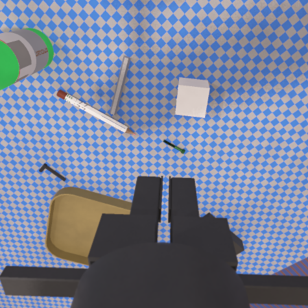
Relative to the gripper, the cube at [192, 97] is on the right.
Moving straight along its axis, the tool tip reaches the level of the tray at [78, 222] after 22.0cm.
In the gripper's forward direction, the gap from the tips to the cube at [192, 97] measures 17.8cm.
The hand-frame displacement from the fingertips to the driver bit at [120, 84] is 5.9cm left, 0.5cm up and 20.8cm forward.
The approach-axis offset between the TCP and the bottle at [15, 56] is 13.6cm.
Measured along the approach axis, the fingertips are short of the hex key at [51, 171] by 21.8cm.
